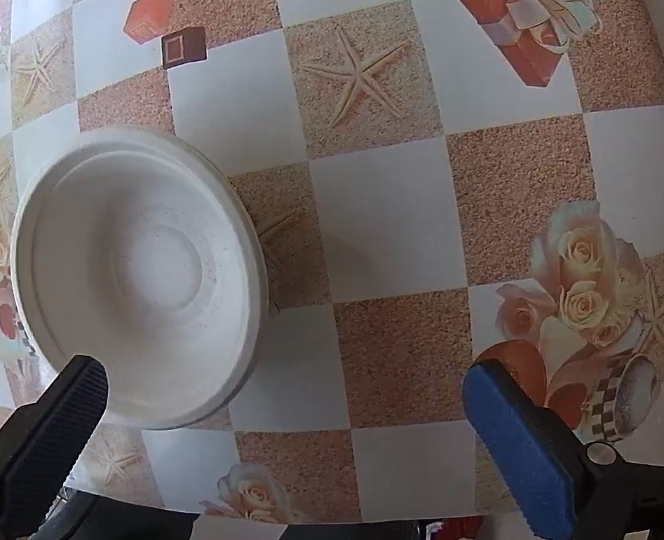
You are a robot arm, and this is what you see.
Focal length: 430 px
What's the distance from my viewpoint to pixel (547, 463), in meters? 0.070 m
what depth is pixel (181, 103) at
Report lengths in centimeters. 18.9 cm
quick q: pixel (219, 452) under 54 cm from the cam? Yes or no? yes
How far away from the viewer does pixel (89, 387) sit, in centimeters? 9.2 cm
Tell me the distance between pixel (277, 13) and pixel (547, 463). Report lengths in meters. 0.198 m
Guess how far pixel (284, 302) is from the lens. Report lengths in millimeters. 197 mm
